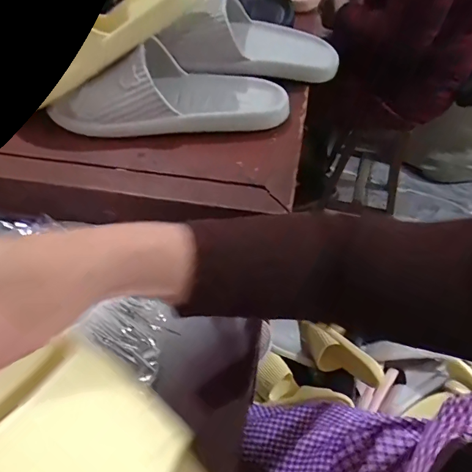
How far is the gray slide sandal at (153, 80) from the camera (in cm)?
44.5
